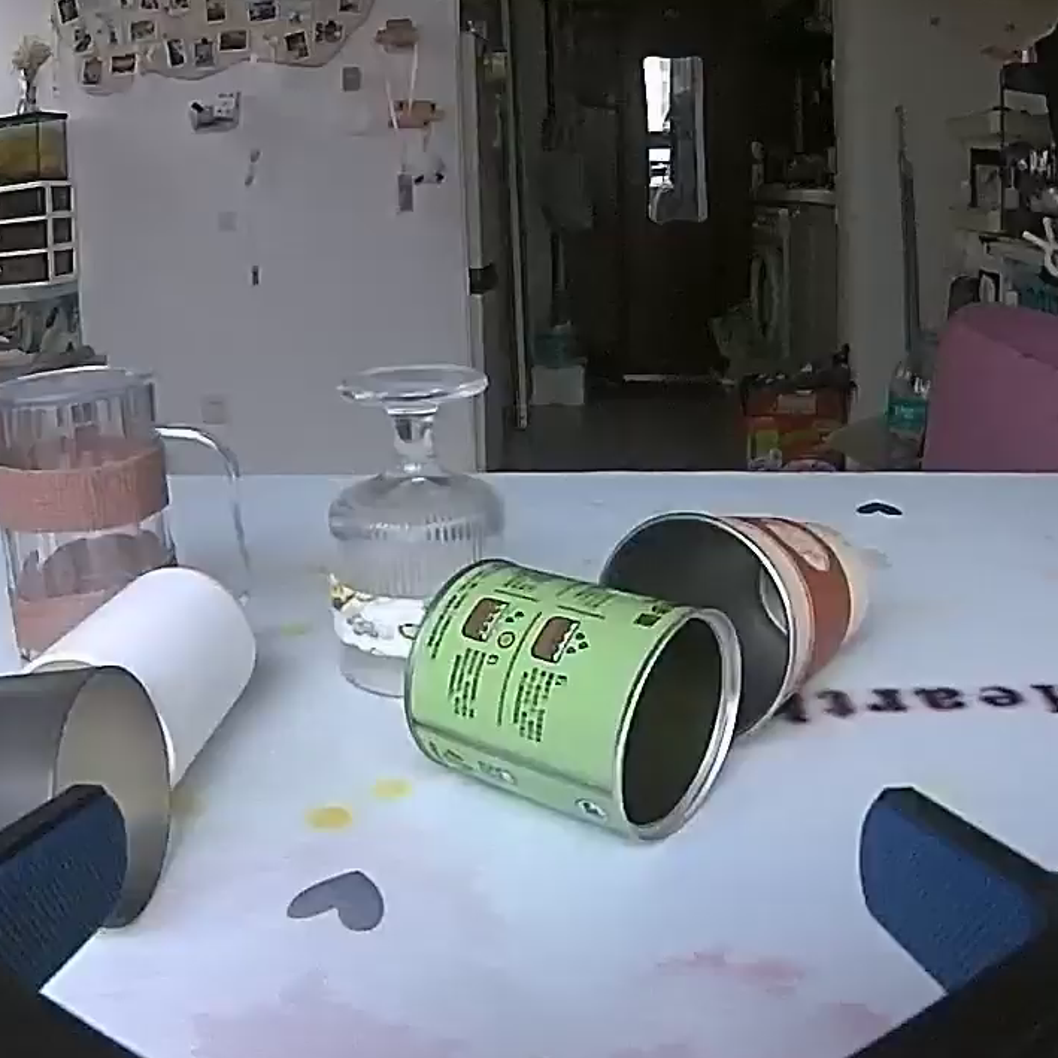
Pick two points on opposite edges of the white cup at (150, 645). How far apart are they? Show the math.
Real size: about 5.6 cm
Edges: (102, 605), (229, 713)
Size in pixels = sqrt((229 - 102)^2 + (713 - 605)^2) = 167 px
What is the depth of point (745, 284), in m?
4.428
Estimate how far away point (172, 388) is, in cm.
292.1
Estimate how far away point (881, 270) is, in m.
2.628
